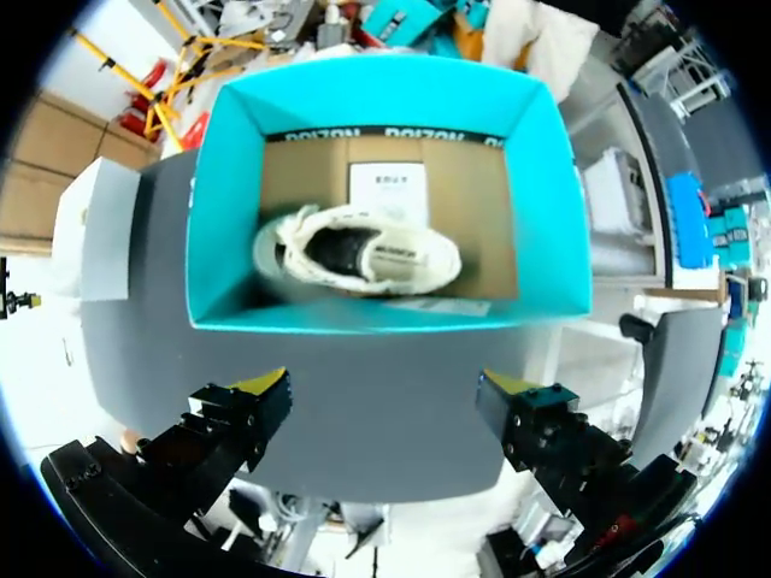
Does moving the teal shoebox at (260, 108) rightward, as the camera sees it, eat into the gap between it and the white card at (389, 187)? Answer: yes
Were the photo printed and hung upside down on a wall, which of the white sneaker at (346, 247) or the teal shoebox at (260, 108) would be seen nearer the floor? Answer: the teal shoebox
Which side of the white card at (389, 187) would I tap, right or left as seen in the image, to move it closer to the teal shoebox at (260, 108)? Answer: right
